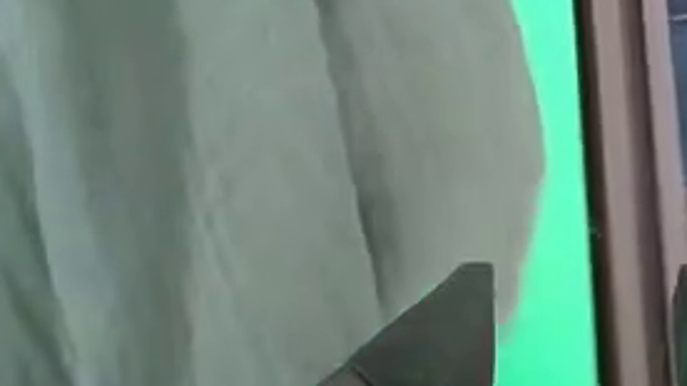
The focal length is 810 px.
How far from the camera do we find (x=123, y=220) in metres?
0.161

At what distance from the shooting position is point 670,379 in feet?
0.567

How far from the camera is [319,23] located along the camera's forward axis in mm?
169

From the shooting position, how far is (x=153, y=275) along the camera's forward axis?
16.0 centimetres

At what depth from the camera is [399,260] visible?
0.165 metres

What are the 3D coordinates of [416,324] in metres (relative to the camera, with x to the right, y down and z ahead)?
(0.008, 0.014, 0.085)

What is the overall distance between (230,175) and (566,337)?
0.259 ft

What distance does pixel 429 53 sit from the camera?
0.564 ft

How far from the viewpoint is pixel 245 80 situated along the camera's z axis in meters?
0.165

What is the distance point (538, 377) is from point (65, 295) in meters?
0.095

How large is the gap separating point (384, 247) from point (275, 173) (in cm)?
2.6

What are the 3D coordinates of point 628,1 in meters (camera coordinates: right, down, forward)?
(0.070, -0.047, 0.189)

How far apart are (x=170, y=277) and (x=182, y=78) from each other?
1.52 inches

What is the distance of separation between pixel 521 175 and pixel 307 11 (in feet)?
0.188

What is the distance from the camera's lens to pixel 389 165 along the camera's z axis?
0.167 m

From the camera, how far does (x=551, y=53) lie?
0.185 metres

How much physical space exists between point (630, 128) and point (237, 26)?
0.092m

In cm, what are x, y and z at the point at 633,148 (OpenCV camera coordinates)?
(6.8, -1.0, 18.2)
